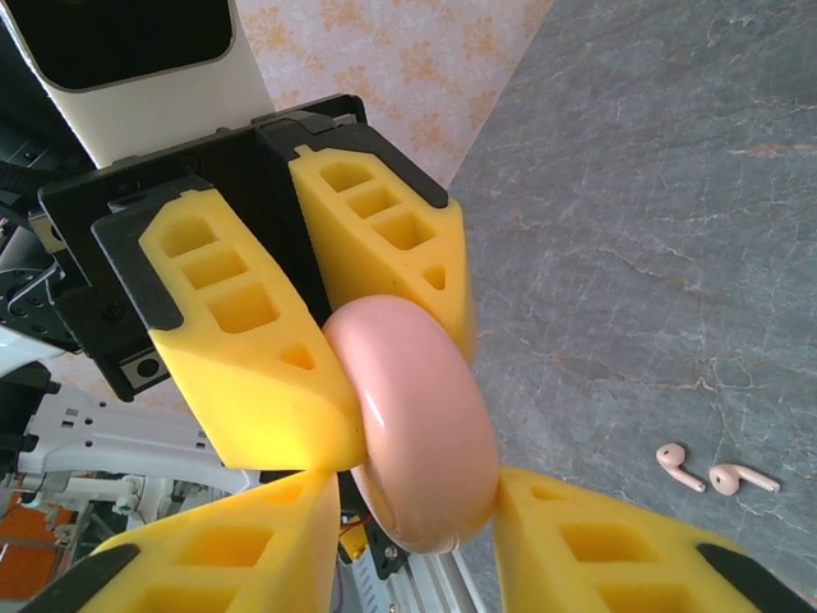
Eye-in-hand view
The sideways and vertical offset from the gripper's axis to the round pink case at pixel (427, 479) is 0.002 m right and 0.014 m up.
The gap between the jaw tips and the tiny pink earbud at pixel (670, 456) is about 0.275 m.
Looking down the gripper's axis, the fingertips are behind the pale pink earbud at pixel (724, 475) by 0.140 m.
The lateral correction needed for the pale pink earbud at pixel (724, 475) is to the right.
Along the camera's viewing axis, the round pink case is 0.078 m out.
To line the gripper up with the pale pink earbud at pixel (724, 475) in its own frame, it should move 0.176 m right and 0.138 m down.
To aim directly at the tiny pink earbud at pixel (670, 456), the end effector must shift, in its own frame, down.
